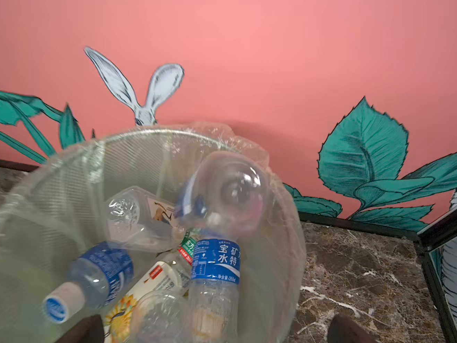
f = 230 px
Prompt: If the bottle located at (215, 270) is going to bump into the white cap located at (63, 303) by moving sideways, it has to move which way in the picture, left or right?
Response: Left.

Prompt: Could a small leftward step, from the camera's view, help line the gripper up with the white cap located at (63, 303)?
Response: Yes.

